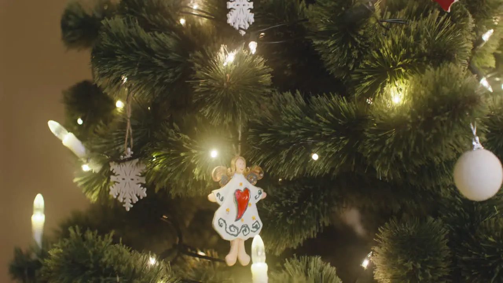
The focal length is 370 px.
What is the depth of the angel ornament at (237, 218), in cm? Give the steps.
Endpoints: (232, 159), (249, 263)
Actual span ≈ 13.5 cm
Apparent span = √((249 - 232)² + (263 - 159)²) = 105 px
Distance from the camera = focal length × actual span / apparent span = 370 × 13.5 / 105 = 47.6 cm
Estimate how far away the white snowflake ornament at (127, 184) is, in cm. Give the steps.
Endpoints: (127, 160), (127, 210)
Actual span ≈ 7.0 cm
Apparent span = 210 - 160 = 50 px
Distance from the camera = focal length × actual span / apparent span = 370 × 7.0 / 50 = 51.8 cm
